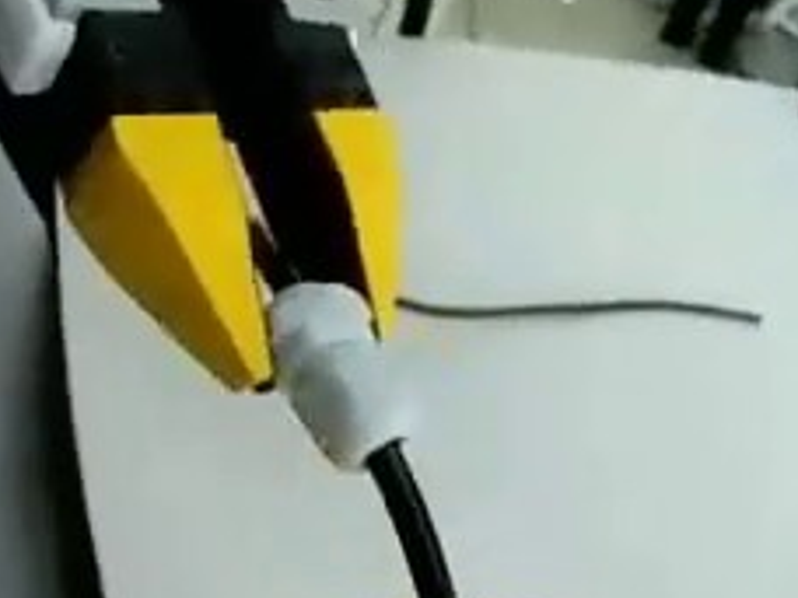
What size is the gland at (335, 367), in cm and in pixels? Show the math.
Real size ~ 3.1 cm
Opposite edges: (285, 292), (386, 443)
Size in pixels = sqrt((386 - 285)**2 + (443 - 292)**2) = 182 px
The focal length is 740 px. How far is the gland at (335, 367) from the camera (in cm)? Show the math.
Depth = focal length * real size / size in pixels = 740 * 3.1 / 182 = 12.6 cm
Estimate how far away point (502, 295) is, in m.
0.444
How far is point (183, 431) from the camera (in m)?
0.310
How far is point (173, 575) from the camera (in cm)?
25.7
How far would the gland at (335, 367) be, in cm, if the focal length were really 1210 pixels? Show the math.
Depth = focal length * real size / size in pixels = 1210 * 3.1 / 182 = 20.6 cm
